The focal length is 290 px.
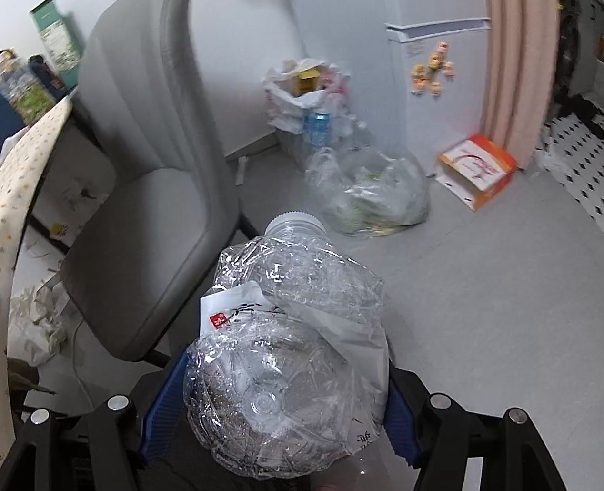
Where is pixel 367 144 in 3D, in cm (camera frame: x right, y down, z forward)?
(22.6, -34.6, 94.9)

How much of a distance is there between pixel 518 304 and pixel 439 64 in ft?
2.353

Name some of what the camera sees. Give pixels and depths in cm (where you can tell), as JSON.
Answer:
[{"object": "grey chair", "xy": [162, 179], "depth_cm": 62.9}, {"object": "orange-white box", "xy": [480, 167], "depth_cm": 85.1}, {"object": "crushed clear plastic bottle", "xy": [292, 322]}, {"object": "white fridge", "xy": [439, 84], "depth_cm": 69.2}]

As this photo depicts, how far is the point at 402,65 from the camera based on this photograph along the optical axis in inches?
24.25

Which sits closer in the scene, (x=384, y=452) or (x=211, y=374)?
(x=211, y=374)

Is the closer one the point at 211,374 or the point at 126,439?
the point at 126,439

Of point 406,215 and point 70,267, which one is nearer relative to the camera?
point 70,267

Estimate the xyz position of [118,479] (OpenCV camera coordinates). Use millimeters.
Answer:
(-38, 50, 38)

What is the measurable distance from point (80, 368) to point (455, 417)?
1.376m

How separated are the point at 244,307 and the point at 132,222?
591mm

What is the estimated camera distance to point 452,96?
745mm

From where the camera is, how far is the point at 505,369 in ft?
1.979

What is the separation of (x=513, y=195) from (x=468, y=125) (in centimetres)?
30.9

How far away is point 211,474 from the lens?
21.9 cm

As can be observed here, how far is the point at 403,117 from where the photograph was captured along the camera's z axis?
0.760 metres

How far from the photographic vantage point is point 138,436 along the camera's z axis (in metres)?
0.056

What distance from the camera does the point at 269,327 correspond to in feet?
0.308

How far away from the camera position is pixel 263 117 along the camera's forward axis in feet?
3.819
